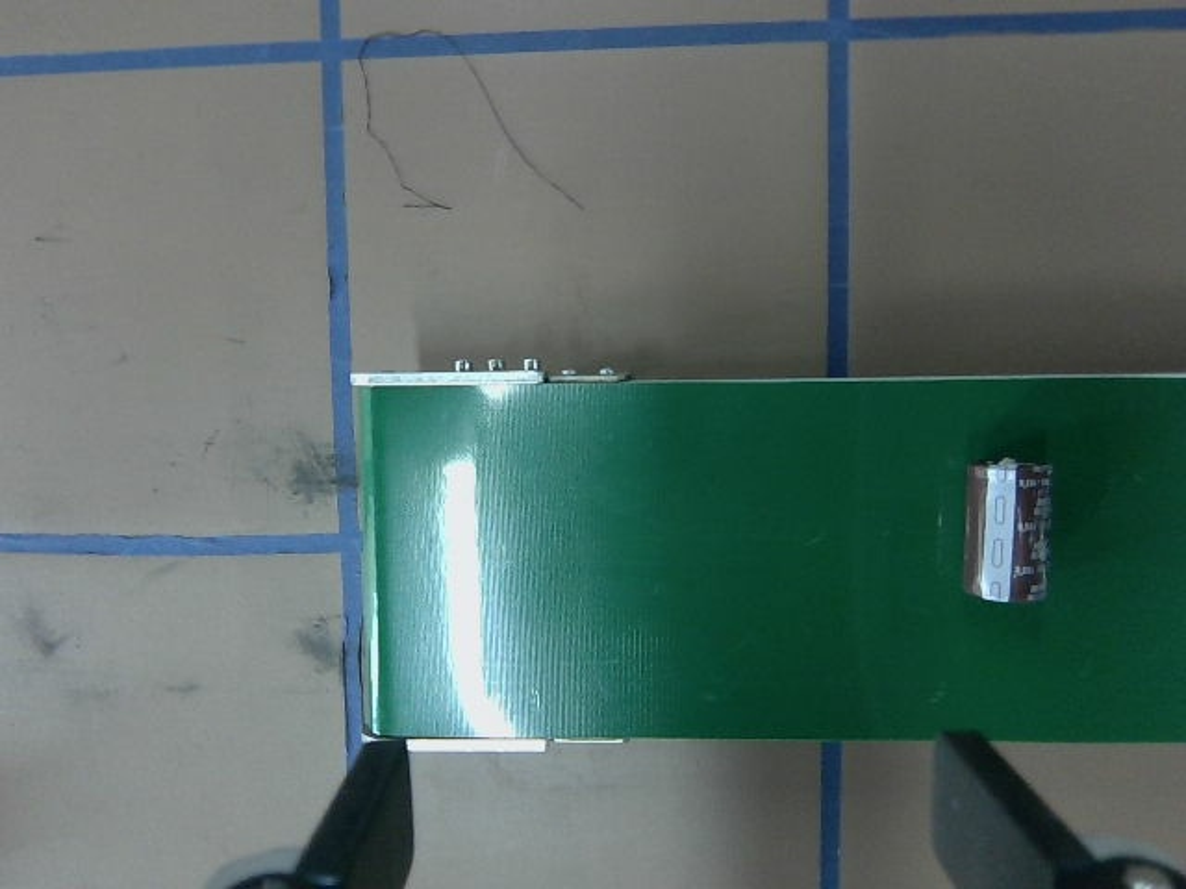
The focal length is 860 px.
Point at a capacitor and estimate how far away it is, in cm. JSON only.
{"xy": [1007, 523], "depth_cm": 33.1}
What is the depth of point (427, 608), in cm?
36.1
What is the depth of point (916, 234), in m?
0.404
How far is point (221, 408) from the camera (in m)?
0.431
